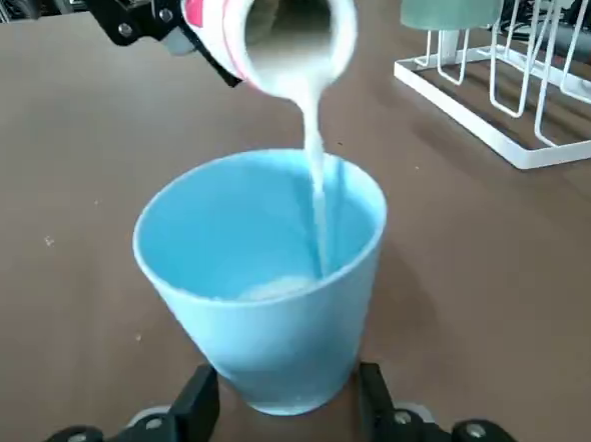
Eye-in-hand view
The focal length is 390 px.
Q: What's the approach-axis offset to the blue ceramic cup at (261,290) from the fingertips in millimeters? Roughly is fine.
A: Approximately 23 millimeters.
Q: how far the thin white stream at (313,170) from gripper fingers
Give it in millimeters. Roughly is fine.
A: About 83 millimeters from the thin white stream at (313,170).
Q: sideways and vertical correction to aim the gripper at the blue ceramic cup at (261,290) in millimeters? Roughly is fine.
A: Slide 14 millimeters left and 30 millimeters up.
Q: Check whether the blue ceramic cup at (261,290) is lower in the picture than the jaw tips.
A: No.
